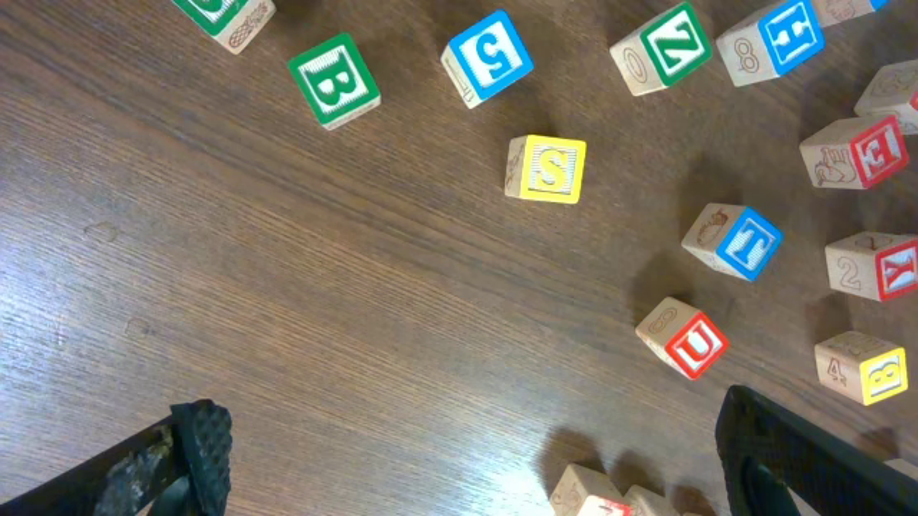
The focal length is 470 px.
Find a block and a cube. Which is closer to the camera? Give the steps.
Block: pixel (485, 59), depth ≈ 21.0 cm
Cube: pixel (862, 370), depth ≈ 27.5 cm
Compare the depths: 21.0 < 27.5
Answer: block
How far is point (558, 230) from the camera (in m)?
0.263
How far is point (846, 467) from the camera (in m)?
0.061
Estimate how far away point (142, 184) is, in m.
0.226
